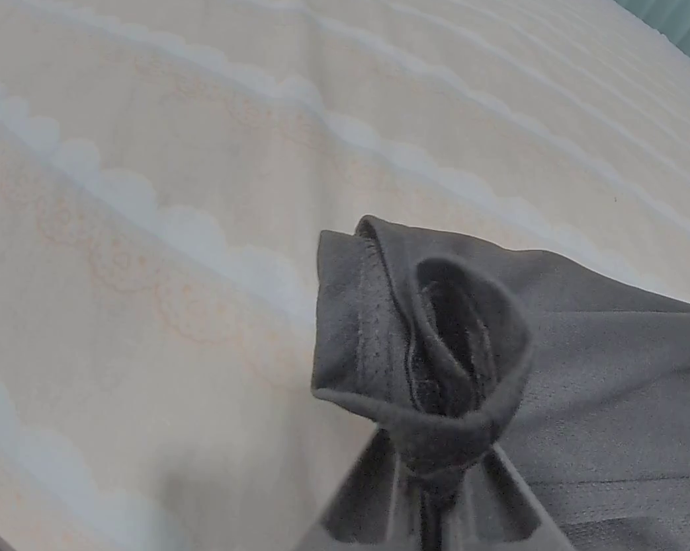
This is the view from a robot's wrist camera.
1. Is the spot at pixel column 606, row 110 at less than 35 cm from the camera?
yep
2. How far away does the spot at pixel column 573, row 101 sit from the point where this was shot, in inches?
approximately 7.7 in
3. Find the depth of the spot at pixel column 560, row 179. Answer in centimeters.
approximately 15.1 cm
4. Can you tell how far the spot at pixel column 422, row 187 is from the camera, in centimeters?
approximately 13.3 cm
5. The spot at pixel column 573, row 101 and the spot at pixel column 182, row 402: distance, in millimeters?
approximately 285 mm
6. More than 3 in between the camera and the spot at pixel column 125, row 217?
yep
